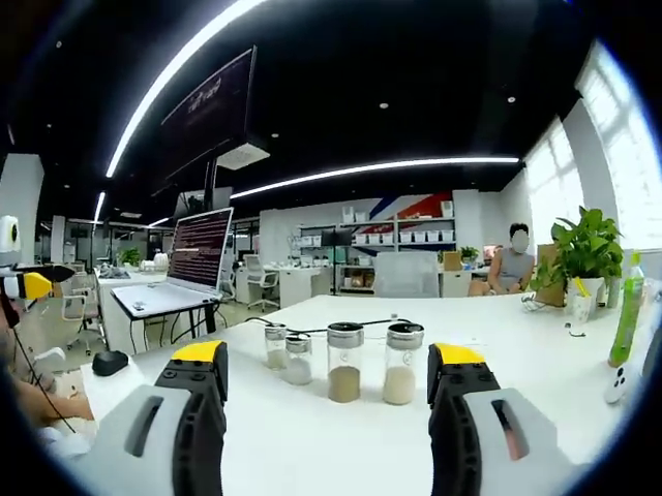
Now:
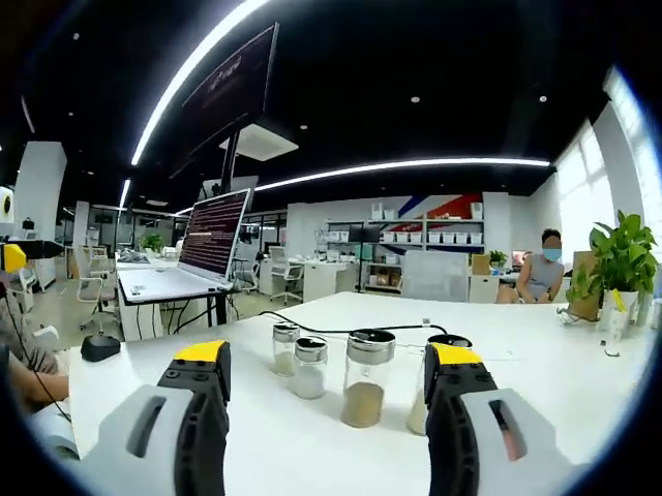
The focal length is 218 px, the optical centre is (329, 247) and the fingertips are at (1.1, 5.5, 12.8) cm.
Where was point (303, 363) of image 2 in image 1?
[293, 355]
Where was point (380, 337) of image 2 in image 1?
[352, 328]
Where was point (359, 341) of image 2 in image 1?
[335, 331]
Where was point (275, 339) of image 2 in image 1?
[267, 338]
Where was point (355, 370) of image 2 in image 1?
[335, 356]
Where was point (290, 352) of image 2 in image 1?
[280, 349]
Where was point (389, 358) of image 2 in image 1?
[360, 343]
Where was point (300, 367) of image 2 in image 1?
[291, 359]
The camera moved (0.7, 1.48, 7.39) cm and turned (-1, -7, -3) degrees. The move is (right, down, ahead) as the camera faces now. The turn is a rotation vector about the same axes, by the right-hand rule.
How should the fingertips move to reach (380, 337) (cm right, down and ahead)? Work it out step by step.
In image 1: (352, 328)
Lens distortion: too large to triangulate
Estimated depth: about 22.8 cm
Right of the camera: about 5.8 cm
Down from the camera: about 10.3 cm
From the fingertips = (right, down, depth) - fingertips = (5.8, 10.3, 22.8) - (1.1, 5.5, 12.8) = (4.7, 4.8, 10.0) cm
If I closed now, would that point be between the fingertips? no
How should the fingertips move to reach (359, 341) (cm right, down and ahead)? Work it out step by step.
In image 1: (335, 331)
Lens distortion: small
Without the rotation = (335, 331) rotated by (1, 7, 3) degrees = (357, 328)
Parallax in y = 328 - 341 = -13 px
Pixels from centre = 328 - 247 = 81 px
Depth = (focal length * move down - pixels from centre * move ahead) / parallax = (218 * 1.48 - 81 * 7.39) / (-13) = (322.64 - 598.59) / (-13) = -275.95 / (-13) = 21.2 cm
Right of the camera: about 3.1 cm
Down from the camera: about 9.9 cm
From the fingertips = (right, down, depth) - fingertips = (3.1, 9.9, 21.2) - (1.1, 5.5, 12.8) = (2.0, 4.4, 8.4) cm
If I closed now, would that point be between the fingertips? no
